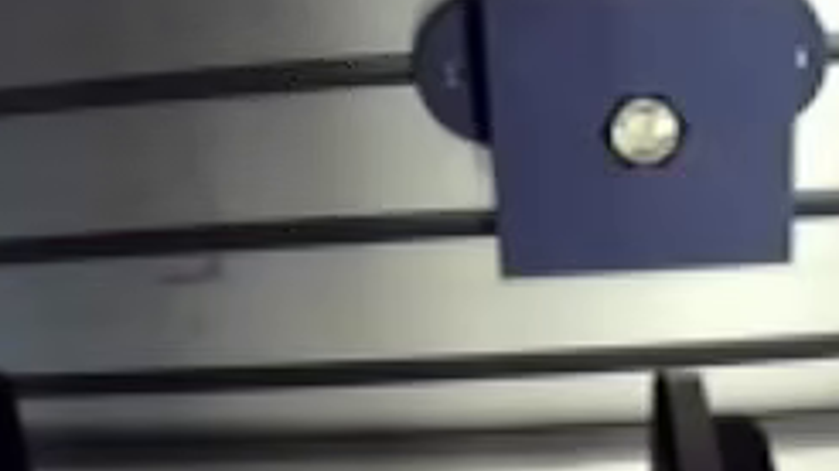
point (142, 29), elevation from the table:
0.0 cm
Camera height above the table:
37.0 cm
